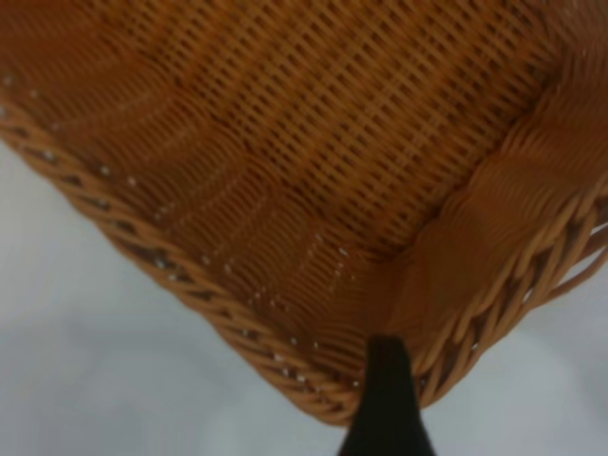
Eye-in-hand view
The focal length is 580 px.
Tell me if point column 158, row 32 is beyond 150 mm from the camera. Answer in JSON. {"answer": true}
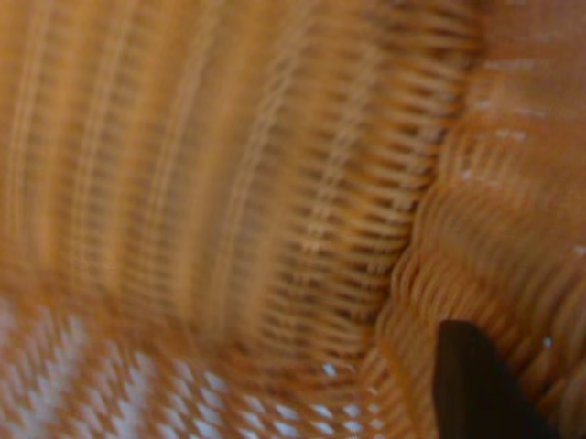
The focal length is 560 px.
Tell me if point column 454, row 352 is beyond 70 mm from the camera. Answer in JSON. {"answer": true}
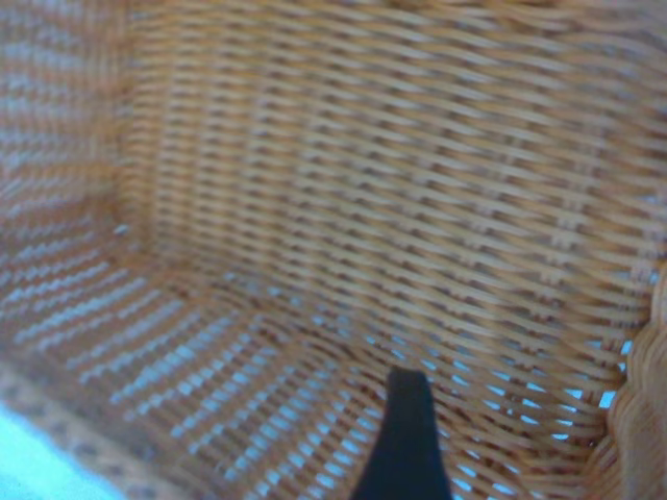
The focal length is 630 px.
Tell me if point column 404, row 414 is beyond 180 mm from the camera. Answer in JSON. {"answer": false}
